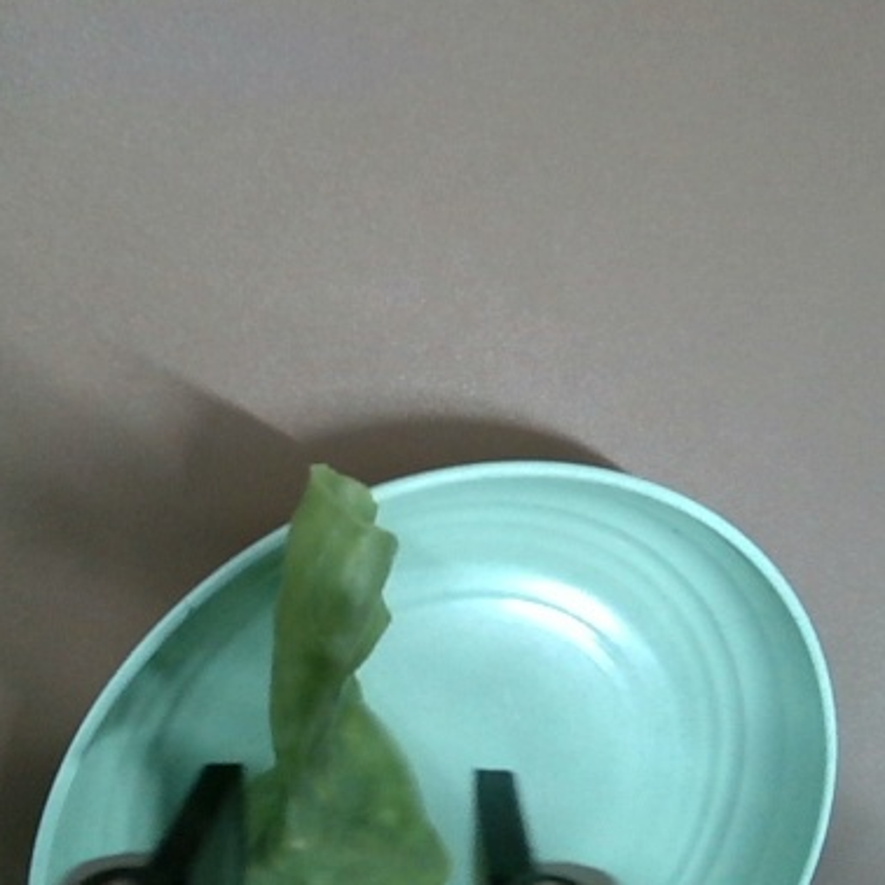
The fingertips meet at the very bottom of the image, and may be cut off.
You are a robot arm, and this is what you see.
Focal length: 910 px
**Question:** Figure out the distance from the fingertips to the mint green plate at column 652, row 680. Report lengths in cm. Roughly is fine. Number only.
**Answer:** 9

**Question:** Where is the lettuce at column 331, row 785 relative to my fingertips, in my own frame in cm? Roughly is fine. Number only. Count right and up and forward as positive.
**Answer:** 0, 1, 0

